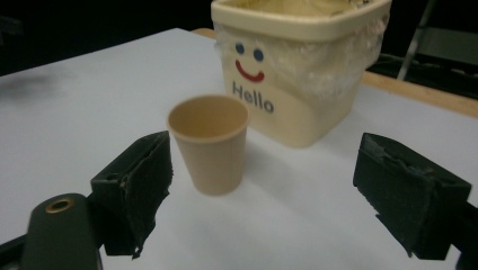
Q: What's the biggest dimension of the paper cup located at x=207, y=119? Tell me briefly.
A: 9.5 centimeters.
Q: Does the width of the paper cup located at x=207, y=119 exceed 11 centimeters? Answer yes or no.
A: no
